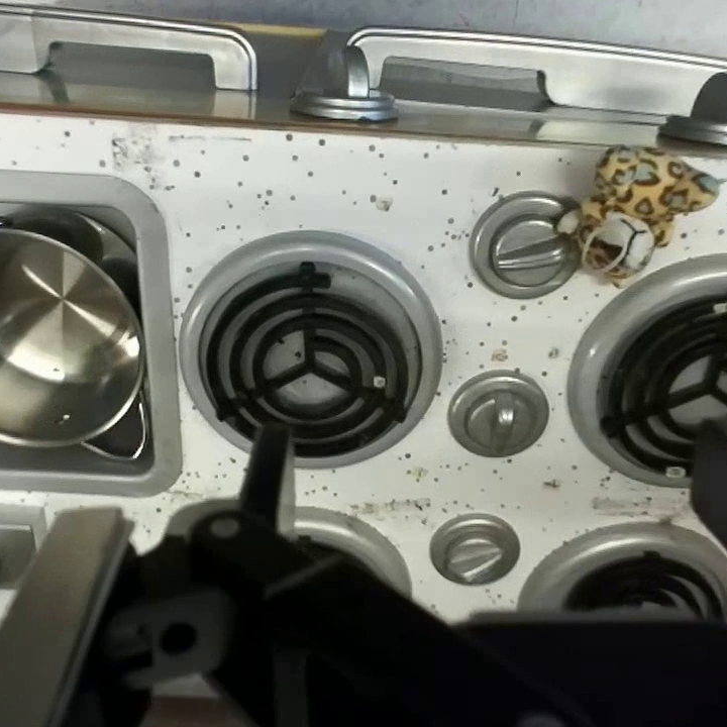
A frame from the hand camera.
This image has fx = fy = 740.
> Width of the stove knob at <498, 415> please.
5.3 cm
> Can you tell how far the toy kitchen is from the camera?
36.4 cm
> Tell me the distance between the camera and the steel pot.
40.4 cm
